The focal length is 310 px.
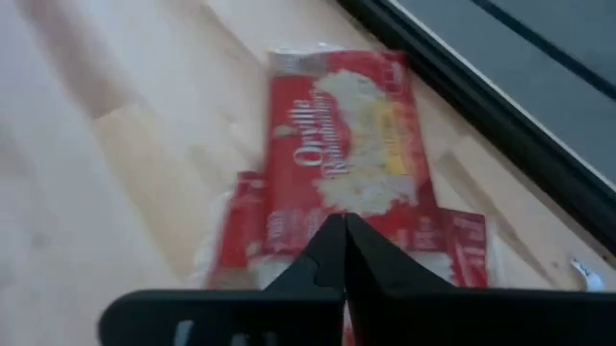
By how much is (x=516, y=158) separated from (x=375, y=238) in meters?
0.194

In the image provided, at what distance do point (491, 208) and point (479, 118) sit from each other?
6.8 centimetres

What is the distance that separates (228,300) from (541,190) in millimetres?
250

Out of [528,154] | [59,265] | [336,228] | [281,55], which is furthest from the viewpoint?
[281,55]

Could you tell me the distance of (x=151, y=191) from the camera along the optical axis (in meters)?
0.207

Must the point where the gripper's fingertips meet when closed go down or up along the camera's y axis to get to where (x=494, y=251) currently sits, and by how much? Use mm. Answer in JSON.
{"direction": "down", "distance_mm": 31}

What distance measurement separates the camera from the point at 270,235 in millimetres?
176

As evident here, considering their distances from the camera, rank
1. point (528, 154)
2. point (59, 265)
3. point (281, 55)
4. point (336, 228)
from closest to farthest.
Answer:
1. point (336, 228)
2. point (59, 265)
3. point (528, 154)
4. point (281, 55)

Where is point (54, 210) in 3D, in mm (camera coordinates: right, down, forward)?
(-165, 23, 200)

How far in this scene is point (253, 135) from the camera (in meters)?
0.226

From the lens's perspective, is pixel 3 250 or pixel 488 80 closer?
pixel 3 250

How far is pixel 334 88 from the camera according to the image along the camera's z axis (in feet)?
0.741

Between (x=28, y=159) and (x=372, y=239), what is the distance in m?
0.250

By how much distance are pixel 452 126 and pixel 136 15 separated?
0.922 feet

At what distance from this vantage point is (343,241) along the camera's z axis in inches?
3.19

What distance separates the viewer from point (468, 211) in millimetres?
208

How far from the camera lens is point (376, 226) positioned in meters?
0.177

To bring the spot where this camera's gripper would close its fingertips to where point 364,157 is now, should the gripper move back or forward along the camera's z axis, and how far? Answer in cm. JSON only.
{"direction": "forward", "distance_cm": 9.0}

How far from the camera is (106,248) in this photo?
0.191 metres

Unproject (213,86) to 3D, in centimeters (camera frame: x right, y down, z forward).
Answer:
(-7.5, -6.9, 24.3)

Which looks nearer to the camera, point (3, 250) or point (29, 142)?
point (3, 250)

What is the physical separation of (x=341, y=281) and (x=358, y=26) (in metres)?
0.262

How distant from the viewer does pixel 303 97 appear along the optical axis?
220mm

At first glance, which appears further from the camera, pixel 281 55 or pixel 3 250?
pixel 281 55

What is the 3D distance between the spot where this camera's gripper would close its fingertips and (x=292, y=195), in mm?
79

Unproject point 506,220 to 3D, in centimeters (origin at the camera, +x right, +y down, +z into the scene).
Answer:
(13.2, 3.1, 20.6)

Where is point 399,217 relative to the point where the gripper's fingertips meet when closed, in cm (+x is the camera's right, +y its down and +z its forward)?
(4.2, 0.6, 7.1)
